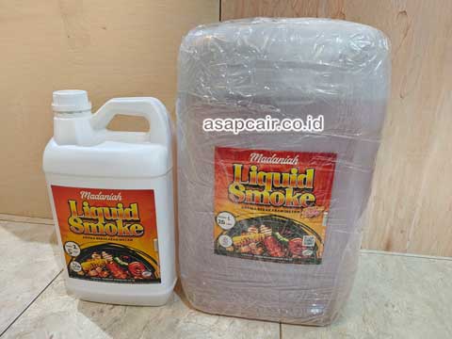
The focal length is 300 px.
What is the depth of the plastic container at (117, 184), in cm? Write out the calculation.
Edges: (112, 98), (117, 304)
True size ≈ 33.7 cm
Apparent size = sqrt((117 - 112)^2 + (304 - 98)^2) = 206 px
Depth = focal length * true size / apparent size = 300 * 33.7 / 206 = 49.1 cm
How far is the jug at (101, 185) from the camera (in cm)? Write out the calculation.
Edges: (110, 99), (115, 303)
True size ≈ 33.3 cm
Apparent size = sqrt((115 - 110)^2 + (303 - 99)^2) = 204 px
Depth = focal length * true size / apparent size = 300 * 33.3 / 204 = 49.0 cm
